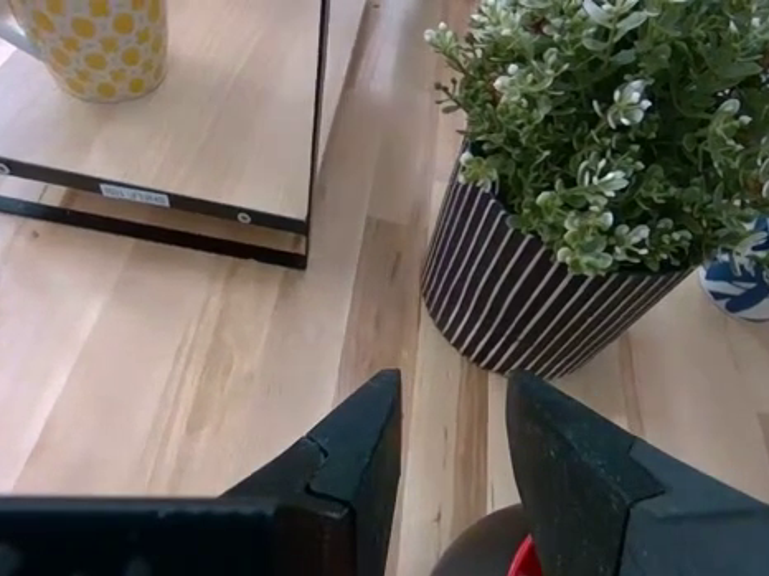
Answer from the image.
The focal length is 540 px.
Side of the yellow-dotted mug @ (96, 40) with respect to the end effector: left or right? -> Left!
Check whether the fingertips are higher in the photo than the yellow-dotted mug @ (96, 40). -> No.
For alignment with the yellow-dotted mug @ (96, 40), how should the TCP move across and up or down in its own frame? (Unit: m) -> Go 0.180 metres left and 0.090 metres up.
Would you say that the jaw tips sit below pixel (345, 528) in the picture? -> No.
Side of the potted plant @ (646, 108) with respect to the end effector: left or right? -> Right!
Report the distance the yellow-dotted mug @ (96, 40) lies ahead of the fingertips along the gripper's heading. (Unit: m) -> About 0.217 metres.
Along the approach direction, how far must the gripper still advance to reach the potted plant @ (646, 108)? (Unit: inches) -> Close to 3.6 inches.
